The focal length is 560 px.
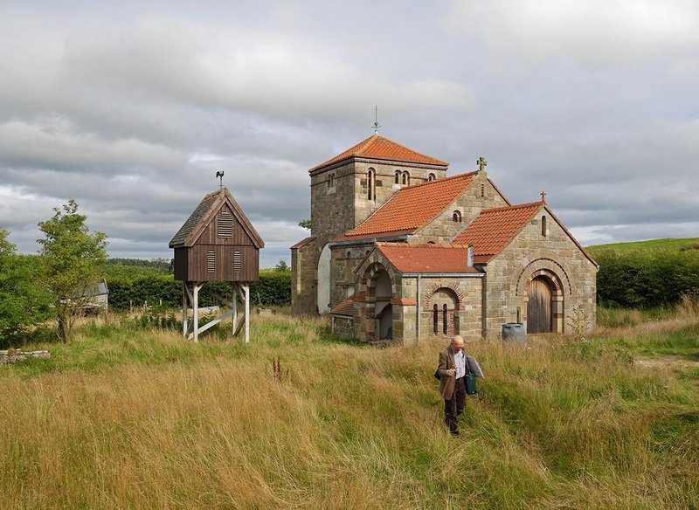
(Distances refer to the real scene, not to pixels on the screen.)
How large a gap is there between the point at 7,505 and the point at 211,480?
6.54ft

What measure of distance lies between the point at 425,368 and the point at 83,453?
6734 mm

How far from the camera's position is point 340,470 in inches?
260

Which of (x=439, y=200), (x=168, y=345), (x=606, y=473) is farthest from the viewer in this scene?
(x=439, y=200)

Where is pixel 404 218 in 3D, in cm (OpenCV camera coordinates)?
(226, -150, 2323)

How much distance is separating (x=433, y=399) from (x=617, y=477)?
152 inches

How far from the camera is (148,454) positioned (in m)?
6.82

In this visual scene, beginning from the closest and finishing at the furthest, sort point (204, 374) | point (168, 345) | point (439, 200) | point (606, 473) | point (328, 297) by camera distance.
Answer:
point (606, 473), point (204, 374), point (168, 345), point (439, 200), point (328, 297)

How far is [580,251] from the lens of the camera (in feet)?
67.5

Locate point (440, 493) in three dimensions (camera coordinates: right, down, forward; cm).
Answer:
(106, 277, 652)

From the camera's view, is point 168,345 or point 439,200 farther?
point 439,200

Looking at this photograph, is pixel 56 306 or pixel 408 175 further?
pixel 408 175

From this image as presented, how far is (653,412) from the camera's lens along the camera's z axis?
854 centimetres

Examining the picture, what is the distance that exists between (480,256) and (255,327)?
8926 mm

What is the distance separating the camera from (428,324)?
691 inches

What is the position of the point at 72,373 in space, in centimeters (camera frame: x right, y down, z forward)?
(-599, 256, 1214)

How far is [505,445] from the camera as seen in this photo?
25.0 feet

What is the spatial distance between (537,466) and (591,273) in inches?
612

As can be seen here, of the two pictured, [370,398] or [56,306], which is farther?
[56,306]

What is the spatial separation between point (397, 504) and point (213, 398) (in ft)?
13.5

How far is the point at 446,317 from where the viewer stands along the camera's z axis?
1811 cm

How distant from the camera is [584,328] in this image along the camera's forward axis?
64.3 feet

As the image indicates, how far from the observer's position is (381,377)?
11.3 metres
